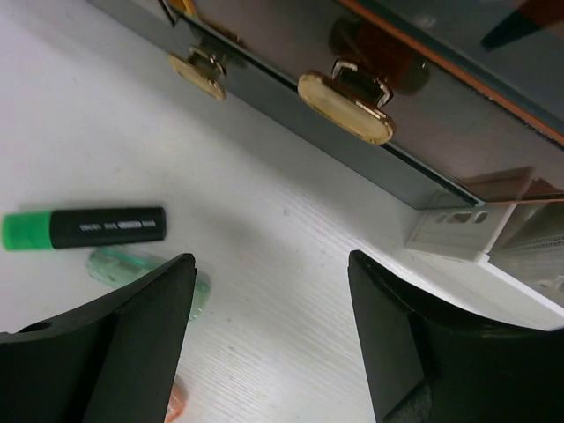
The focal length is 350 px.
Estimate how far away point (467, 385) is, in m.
0.056
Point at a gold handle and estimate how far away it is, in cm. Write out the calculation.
Location: (349, 99)
Endpoints: (311, 71), (395, 125)
Apparent size = sqrt((395 - 311)**2 + (125 - 71)**2) = 100 px
Actual size ~ 3.4 cm
Depth = focal length * actual size / apparent size = 350 * 3.4 / 100 = 11.9 cm
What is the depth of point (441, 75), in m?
0.097
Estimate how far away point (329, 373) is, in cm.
24.2
